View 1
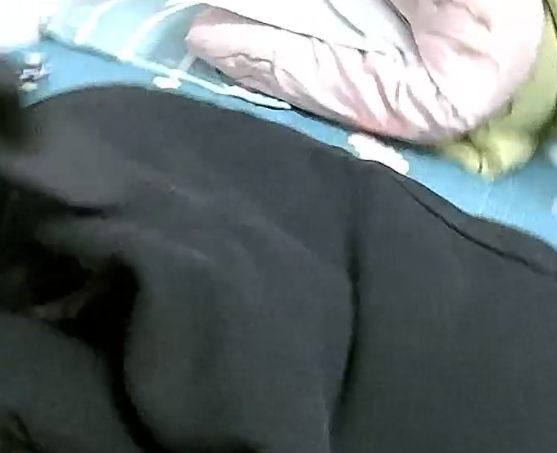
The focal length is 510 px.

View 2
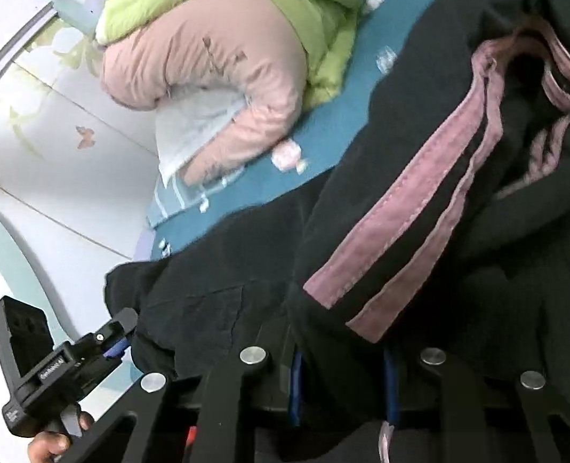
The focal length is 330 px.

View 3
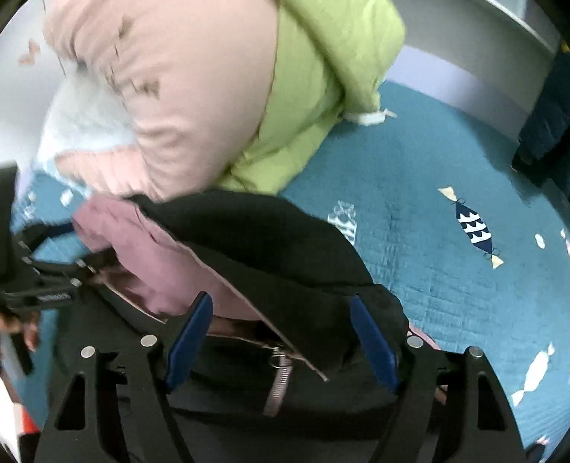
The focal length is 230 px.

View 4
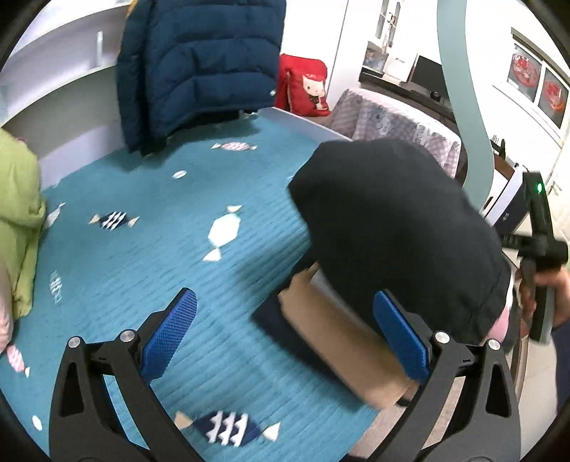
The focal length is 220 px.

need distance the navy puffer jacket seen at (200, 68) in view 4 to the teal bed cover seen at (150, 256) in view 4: 59.0 cm
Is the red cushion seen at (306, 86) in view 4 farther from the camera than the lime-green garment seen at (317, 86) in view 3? Yep
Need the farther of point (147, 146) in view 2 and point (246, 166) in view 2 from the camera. Point (147, 146) in view 2
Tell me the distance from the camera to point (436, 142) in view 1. 59.7 cm
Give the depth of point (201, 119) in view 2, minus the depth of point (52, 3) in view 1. -20.8 cm
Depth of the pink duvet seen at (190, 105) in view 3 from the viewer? 15.9 cm
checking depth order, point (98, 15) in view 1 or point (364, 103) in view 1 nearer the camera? Point (364, 103) in view 1
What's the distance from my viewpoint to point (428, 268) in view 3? 27.7 cm
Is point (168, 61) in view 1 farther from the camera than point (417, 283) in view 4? Yep
